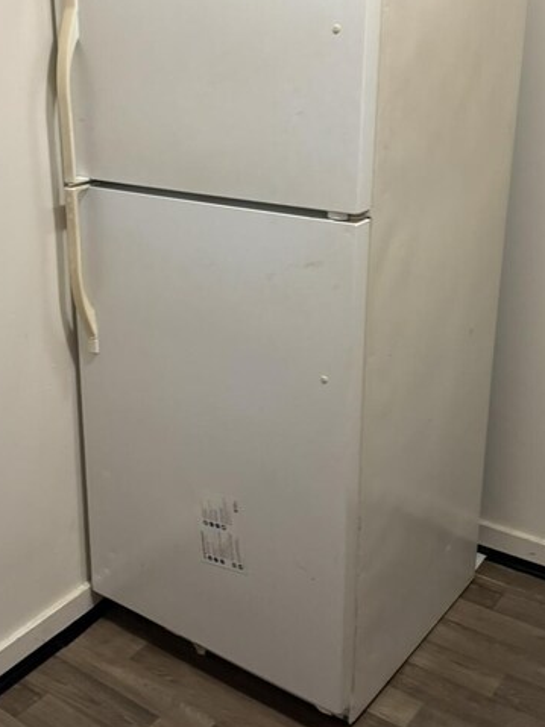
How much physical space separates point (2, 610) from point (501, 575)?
121cm

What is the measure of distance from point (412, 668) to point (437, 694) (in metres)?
0.09

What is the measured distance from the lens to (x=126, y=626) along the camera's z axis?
2.19m

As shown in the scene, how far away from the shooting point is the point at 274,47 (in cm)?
150

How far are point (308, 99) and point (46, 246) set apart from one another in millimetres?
668

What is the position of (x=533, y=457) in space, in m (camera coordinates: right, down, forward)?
(0.63, 0.23, 2.35)

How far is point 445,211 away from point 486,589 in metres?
1.01

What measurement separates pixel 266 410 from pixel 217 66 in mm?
623

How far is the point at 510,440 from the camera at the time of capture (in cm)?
237

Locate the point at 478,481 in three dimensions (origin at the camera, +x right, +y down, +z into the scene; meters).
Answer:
(0.48, 0.28, 2.27)

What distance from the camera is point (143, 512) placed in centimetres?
200

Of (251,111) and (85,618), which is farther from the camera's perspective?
(85,618)

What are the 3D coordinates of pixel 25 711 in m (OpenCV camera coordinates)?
(-0.51, 0.71, 1.93)

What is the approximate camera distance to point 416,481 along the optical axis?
1.94 m

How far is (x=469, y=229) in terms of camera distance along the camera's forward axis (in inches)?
75.3

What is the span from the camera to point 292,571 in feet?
5.97

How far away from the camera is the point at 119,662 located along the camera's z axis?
2070mm

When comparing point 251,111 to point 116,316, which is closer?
point 251,111

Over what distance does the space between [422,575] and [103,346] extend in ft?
2.75

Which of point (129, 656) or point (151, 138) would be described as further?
point (129, 656)

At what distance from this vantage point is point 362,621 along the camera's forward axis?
183 cm
